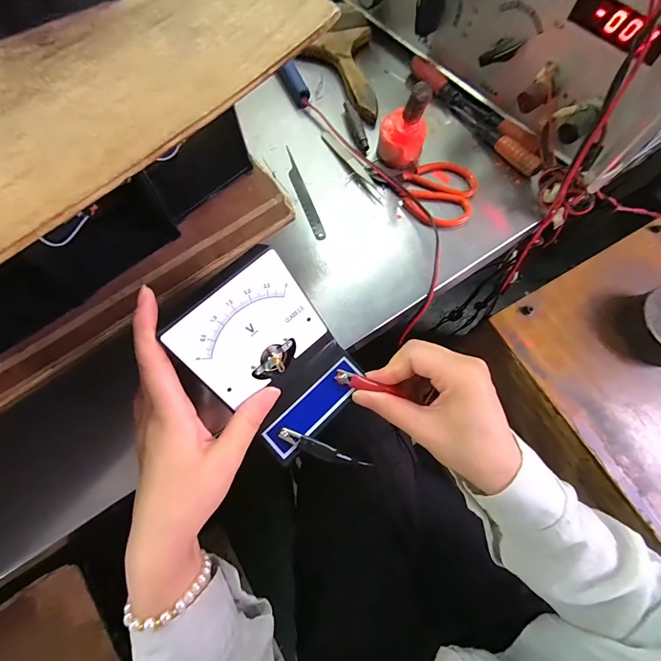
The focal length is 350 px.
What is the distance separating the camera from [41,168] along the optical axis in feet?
0.613

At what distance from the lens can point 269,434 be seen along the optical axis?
10.41 inches

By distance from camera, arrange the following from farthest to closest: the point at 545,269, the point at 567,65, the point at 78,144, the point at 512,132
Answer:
the point at 545,269, the point at 512,132, the point at 567,65, the point at 78,144

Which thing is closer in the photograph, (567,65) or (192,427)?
(192,427)

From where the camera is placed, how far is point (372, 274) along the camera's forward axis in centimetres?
33.2

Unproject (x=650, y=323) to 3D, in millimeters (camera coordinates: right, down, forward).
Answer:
(379, -9, 414)

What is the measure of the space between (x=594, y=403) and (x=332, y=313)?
0.338 meters

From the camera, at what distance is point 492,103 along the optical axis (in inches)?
15.49

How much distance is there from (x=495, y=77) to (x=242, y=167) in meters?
0.286

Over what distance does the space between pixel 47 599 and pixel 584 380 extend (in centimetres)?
66.4

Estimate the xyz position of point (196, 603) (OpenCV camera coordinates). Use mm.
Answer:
(-85, 174, 223)

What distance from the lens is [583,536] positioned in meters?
0.245

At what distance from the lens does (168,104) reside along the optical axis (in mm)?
203

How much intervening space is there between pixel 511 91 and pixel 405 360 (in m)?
0.330

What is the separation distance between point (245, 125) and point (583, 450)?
1.758 ft

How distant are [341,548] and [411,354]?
30.3cm

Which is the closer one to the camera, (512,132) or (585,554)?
(585,554)

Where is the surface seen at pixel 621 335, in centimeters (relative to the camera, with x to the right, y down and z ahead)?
(36.9, 0.6, 44.4)

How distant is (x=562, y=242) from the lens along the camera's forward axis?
108.9cm

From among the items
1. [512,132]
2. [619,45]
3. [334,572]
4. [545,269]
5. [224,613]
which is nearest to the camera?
[224,613]

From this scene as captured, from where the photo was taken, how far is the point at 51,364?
0.295m

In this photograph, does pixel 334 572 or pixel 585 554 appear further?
pixel 334 572

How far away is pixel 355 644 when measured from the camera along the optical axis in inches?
15.05
